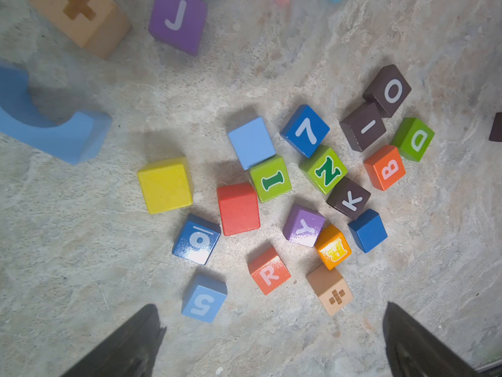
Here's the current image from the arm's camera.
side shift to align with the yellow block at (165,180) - Left by 2.8 inches
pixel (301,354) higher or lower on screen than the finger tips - Lower
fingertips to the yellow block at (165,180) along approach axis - 2.9 inches
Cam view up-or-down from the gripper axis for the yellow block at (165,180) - Up
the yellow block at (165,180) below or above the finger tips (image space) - Above
